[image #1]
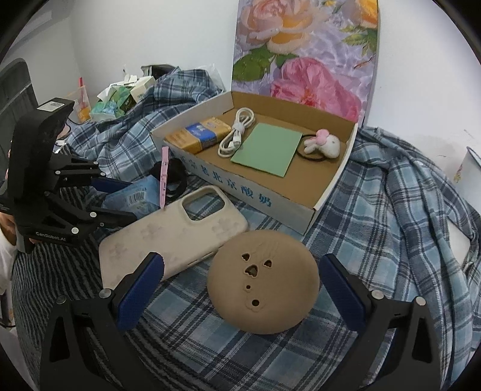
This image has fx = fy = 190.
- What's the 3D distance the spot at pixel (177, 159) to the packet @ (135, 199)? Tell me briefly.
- Around 7.5 centimeters, point to point.
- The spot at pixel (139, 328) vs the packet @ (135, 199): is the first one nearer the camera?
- Yes.
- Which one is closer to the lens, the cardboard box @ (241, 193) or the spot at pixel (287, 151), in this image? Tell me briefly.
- I'd say the cardboard box @ (241, 193).
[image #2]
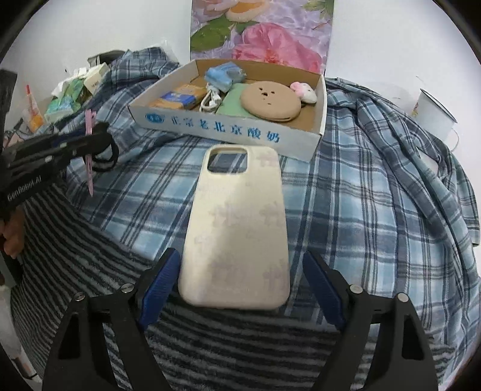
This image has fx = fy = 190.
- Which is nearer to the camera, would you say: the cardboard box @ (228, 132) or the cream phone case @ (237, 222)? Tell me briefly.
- The cream phone case, it seems.
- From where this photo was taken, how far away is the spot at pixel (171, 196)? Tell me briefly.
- Depth: 16.4 centimeters.
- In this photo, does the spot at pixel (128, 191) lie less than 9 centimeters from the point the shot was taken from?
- No.
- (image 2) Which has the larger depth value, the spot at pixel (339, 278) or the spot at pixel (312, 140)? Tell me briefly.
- The spot at pixel (312, 140), I'd say.
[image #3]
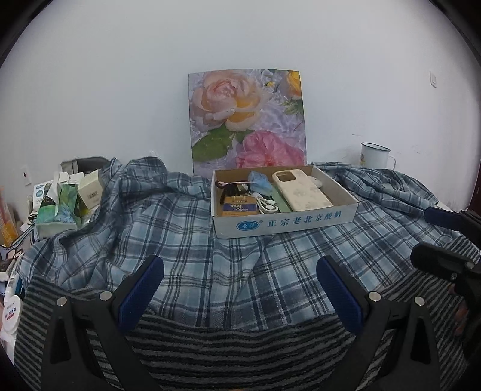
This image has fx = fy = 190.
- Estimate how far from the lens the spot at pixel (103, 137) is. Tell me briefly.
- Around 42.6 centimeters.
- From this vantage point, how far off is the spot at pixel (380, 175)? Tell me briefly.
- Roughly 42.4 centimeters.
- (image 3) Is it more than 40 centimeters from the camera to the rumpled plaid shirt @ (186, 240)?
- No.
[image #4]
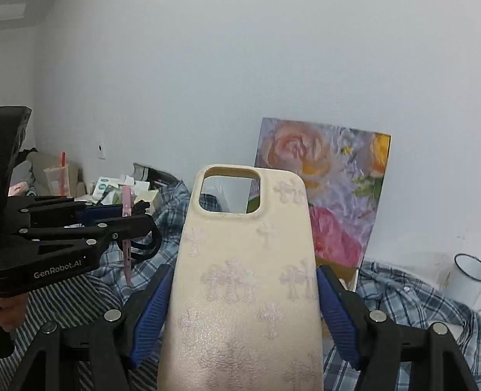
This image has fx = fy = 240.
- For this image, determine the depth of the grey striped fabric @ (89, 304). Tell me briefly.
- Its depth is about 30.4 centimeters.
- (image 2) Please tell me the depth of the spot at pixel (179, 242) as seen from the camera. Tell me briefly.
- About 14.0 centimeters.
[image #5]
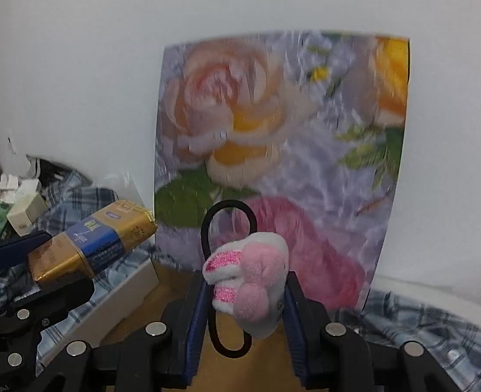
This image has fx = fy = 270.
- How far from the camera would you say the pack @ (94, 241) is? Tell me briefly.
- It's 14.9 centimeters away.
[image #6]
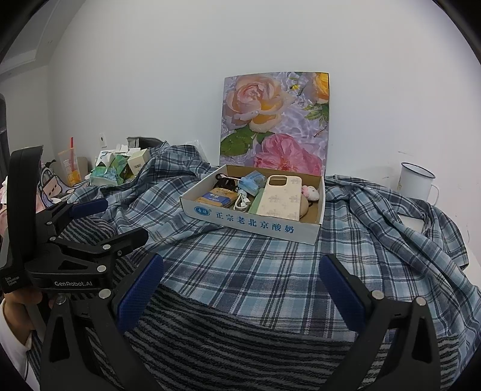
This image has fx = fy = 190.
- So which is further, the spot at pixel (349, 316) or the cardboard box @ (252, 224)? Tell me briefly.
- The cardboard box @ (252, 224) is further away.
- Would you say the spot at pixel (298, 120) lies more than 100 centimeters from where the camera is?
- No.
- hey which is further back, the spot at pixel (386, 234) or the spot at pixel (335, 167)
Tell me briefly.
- The spot at pixel (335, 167) is deeper.
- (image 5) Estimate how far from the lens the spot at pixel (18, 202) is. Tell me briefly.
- I'd say 37.1 centimeters.
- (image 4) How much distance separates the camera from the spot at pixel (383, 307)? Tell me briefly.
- Maybe 32.2 centimeters.
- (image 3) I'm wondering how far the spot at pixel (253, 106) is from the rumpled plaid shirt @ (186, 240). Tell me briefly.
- Just about 35.5 centimeters.
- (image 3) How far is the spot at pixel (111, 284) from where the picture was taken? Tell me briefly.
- Depth: 17.8 centimeters.
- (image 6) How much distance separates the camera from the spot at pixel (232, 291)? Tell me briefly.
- I'd estimate 19.7 centimeters.
